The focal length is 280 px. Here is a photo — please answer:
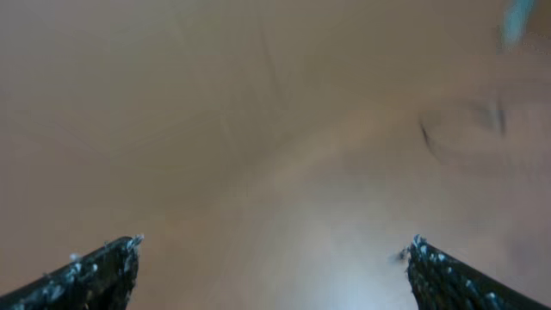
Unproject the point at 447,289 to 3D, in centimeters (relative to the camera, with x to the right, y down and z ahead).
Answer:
(4.7, 3.7, 7.6)

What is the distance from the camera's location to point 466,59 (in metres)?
0.790

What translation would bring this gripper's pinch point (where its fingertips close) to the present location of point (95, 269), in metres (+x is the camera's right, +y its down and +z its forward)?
(-0.048, -0.003, -0.021)

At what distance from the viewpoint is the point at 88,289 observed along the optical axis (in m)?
0.073

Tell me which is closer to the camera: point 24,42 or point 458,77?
point 24,42

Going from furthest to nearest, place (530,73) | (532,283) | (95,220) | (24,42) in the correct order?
(530,73) > (95,220) > (532,283) > (24,42)

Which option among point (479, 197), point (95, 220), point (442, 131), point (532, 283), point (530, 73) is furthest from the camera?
point (530, 73)

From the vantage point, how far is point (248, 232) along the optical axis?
2.042 feet

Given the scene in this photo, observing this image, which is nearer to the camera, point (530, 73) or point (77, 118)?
point (77, 118)

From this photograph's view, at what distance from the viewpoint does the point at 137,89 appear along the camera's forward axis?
0.479 meters

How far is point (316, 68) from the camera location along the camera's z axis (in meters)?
0.603

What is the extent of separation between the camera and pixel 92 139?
0.502 meters

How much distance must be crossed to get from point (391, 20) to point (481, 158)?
14.19 inches

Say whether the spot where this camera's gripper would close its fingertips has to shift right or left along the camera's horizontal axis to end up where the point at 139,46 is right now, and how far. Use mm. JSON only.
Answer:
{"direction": "left", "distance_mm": 216}

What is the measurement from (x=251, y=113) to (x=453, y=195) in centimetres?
45.4

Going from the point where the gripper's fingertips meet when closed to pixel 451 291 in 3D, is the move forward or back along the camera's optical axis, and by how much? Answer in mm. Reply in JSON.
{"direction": "back", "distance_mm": 22}

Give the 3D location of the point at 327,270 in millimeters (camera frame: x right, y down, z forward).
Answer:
(98, 221, 535)

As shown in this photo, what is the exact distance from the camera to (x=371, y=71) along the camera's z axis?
674mm

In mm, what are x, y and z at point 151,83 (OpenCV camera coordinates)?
(-218, -124, 482)

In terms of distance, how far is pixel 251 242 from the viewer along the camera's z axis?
0.605 meters

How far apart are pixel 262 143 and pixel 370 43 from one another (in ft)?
1.095

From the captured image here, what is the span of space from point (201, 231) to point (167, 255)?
0.091 m

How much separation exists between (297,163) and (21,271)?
0.683 meters

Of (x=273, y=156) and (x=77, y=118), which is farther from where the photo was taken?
(x=273, y=156)

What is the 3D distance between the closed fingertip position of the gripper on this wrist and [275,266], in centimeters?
50.4

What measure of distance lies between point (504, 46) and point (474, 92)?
0.758 ft

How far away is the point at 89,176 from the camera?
0.547 meters
